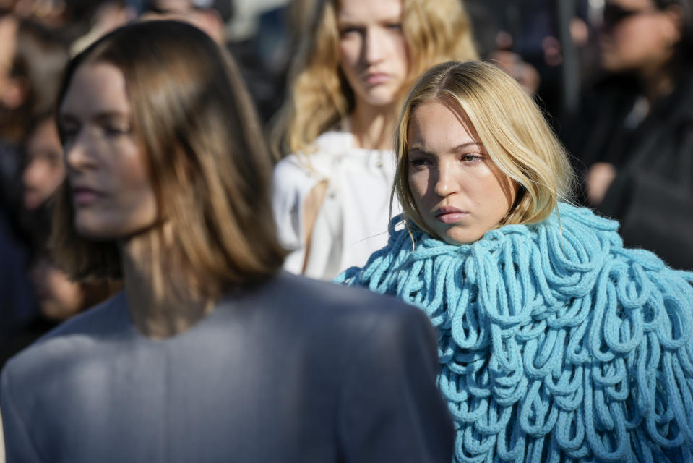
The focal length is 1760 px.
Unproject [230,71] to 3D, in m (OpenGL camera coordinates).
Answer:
(-0.23, 0.31, -3.42)

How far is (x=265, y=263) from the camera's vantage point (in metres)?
3.30

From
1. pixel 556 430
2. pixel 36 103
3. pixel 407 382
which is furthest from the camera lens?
pixel 36 103

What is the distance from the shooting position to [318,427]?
3115 mm

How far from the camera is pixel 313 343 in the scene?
124 inches

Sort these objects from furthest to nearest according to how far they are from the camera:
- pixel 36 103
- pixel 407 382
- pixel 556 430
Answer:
pixel 36 103
pixel 556 430
pixel 407 382

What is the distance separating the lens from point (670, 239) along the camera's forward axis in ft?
21.4

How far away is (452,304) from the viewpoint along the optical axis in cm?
406

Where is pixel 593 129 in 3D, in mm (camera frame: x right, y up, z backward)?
(1306, 536, -9281)

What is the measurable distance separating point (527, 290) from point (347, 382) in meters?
1.02

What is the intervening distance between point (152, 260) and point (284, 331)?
1.03ft

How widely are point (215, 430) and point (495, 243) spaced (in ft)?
3.87

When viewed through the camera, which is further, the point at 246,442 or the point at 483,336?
the point at 483,336

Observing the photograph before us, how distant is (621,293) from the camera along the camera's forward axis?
3988 mm

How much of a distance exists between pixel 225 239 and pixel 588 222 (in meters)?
1.32

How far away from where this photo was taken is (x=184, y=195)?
327 centimetres

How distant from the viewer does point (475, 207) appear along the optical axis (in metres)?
4.15

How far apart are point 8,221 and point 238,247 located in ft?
20.0

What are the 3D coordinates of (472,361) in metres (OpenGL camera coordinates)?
(0.29, -0.30, -4.05)

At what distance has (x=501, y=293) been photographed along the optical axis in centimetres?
401

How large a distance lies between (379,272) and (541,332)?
56 cm

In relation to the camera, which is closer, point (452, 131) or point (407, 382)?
point (407, 382)
